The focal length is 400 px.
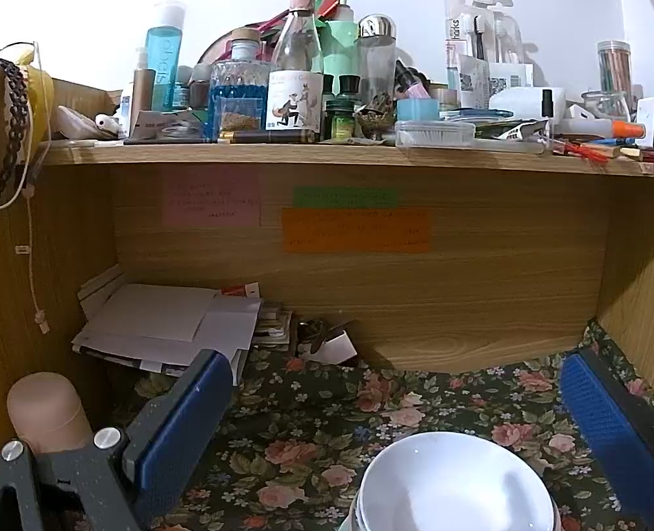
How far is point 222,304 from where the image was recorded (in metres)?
0.481

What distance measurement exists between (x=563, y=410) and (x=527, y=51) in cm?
53.2

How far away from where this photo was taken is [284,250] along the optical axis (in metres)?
0.547

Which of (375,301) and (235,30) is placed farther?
(375,301)

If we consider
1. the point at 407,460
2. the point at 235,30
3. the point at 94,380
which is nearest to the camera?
the point at 407,460

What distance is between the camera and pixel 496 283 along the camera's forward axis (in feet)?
1.843

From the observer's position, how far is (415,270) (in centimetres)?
55.5

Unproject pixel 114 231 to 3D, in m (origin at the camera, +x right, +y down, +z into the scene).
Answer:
(-0.320, -0.045, 0.532)

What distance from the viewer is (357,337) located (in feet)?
1.908

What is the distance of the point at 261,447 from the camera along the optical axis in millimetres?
431

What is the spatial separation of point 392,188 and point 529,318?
30.9 centimetres

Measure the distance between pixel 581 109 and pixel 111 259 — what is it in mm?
658

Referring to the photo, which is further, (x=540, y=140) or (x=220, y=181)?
(x=220, y=181)

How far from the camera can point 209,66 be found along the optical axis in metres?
0.415

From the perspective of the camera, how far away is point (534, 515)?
0.227 meters

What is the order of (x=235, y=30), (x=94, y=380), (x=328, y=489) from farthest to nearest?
1. (x=94, y=380)
2. (x=328, y=489)
3. (x=235, y=30)

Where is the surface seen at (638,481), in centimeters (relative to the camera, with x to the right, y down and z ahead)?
(6.0, 4.7, 5.4)

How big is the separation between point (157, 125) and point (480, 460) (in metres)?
0.408

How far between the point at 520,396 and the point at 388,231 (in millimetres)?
315

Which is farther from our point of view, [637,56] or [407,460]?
[637,56]

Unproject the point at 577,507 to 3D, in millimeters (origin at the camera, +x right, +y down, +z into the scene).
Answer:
(230, 247, 279)

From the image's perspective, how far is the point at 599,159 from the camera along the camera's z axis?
0.980ft

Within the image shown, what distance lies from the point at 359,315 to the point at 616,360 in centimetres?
40.6
